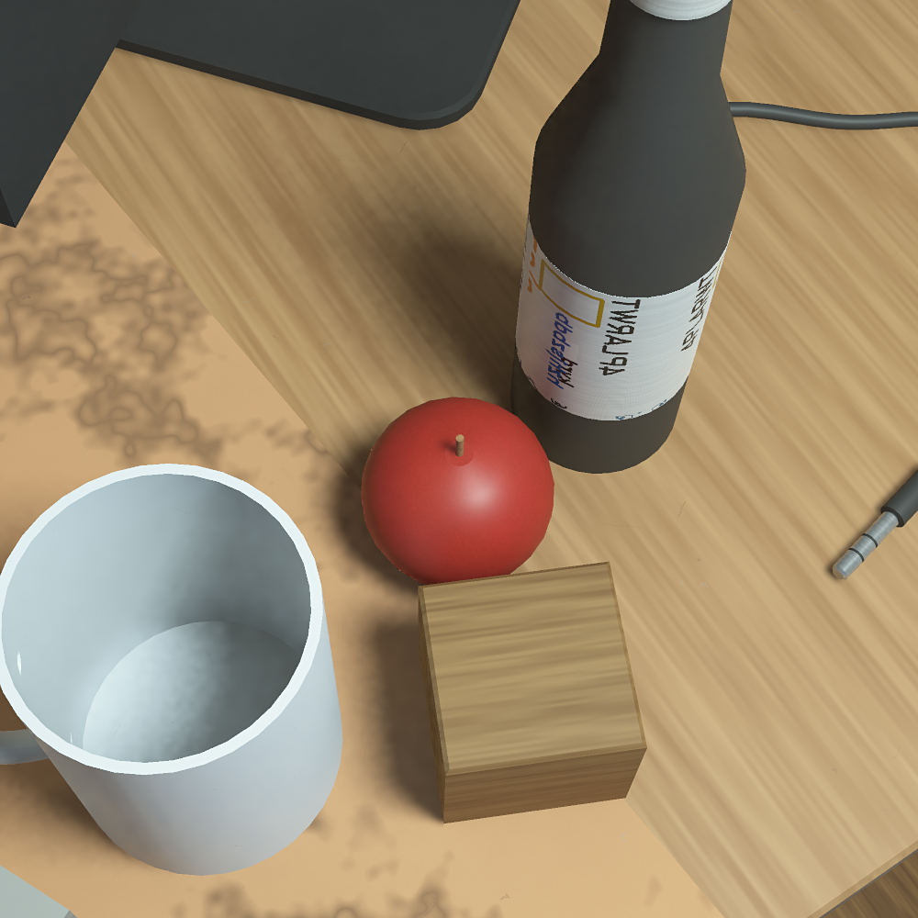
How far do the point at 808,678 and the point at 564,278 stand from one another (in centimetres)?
16.5

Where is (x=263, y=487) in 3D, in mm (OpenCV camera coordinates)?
(-68, 10, 562)

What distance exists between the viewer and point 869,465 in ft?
1.877

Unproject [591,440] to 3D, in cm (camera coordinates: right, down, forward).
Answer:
(4.5, -0.6, 54.7)

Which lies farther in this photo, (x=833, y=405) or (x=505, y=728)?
(x=833, y=405)

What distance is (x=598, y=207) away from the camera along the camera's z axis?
0.439m

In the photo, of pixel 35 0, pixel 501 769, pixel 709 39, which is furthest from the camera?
pixel 501 769

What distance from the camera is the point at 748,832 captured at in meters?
0.514

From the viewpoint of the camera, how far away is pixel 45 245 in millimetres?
604

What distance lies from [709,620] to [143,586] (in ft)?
0.614

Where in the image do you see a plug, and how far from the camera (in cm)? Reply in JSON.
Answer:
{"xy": [880, 527], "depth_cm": 55.3}

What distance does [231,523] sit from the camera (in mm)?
459

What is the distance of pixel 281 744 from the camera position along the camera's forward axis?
1.398 ft

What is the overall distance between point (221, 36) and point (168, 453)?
18.0cm

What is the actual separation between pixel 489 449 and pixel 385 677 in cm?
8.6

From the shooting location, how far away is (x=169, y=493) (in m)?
0.447

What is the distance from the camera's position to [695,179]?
0.432 m

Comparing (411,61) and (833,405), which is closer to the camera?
(833,405)
